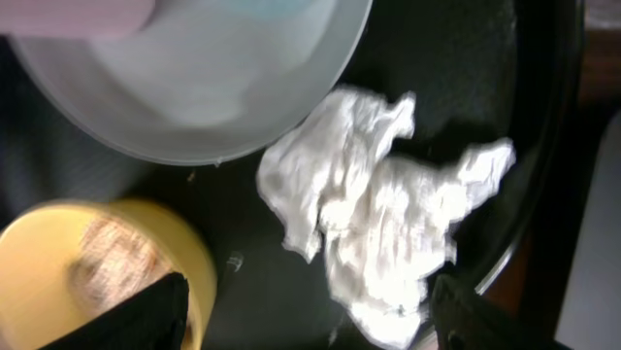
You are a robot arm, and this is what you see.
In which direction, left or right, would the yellow bowl located at (x=42, y=314) need to slide to be horizontally centred in this wrist-camera image? Right
Which side of the pink cup located at (x=52, y=18) are the jaws on in the picture, left or right? Right
Is the yellow bowl located at (x=42, y=314) a place that the pink cup located at (x=52, y=18) reaches by moving closer to the camera or farther from the camera? Farther
relative to the yellow bowl located at (x=42, y=314), is the pink cup located at (x=52, y=18) down or up in the photo Up
